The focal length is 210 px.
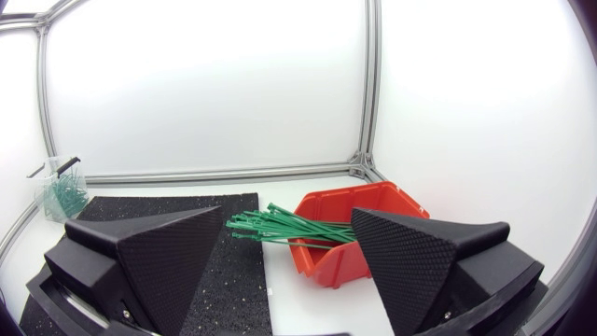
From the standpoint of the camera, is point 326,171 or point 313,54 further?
point 326,171

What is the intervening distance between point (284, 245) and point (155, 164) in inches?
20.88

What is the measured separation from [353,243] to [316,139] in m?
0.462

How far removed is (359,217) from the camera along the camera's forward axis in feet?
0.315

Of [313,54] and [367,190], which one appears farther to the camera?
[313,54]

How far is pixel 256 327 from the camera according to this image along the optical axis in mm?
239

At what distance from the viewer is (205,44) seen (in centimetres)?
51.5

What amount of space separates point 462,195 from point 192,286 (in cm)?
46.7

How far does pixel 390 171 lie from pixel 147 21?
0.885 metres

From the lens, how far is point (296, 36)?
550mm

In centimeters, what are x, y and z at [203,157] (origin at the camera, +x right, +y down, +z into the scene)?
(-28.1, -0.1, 65.4)

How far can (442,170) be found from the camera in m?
0.383

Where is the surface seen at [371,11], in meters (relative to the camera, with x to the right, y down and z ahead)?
(0.254, -0.453, 0.509)

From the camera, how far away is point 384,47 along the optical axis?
53.7 centimetres

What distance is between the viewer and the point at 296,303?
29.1 centimetres

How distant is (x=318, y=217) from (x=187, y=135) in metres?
0.472

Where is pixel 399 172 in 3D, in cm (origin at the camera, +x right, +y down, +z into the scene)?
(31.3, 4.2, 54.8)

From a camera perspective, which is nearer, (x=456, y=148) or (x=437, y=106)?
(x=456, y=148)

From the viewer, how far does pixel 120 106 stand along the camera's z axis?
52.7cm

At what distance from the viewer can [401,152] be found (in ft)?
1.762

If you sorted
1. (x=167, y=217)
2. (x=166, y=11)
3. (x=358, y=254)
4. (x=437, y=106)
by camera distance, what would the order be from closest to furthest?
1. (x=167, y=217)
2. (x=358, y=254)
3. (x=437, y=106)
4. (x=166, y=11)

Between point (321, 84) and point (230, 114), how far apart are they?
0.953 ft

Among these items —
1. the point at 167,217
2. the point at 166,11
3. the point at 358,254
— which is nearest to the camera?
the point at 167,217
